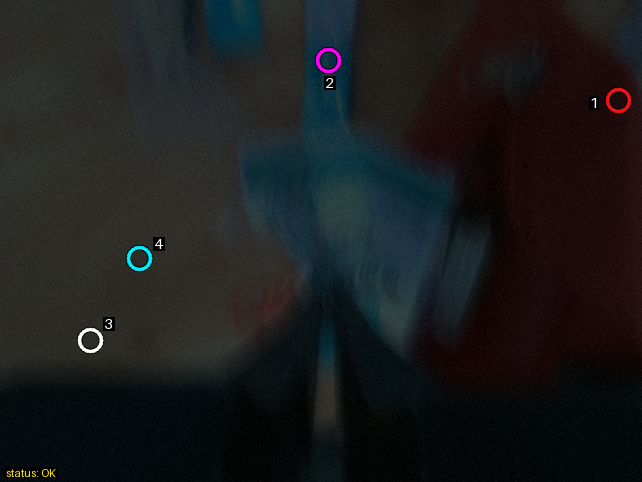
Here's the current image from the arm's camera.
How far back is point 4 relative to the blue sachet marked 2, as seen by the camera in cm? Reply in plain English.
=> by 4.9 centimetres
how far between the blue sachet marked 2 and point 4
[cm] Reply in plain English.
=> roughly 15.3 centimetres
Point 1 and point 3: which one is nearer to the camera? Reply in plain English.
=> The closer one is point 1.
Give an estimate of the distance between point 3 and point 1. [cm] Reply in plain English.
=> Close to 29.9 centimetres.
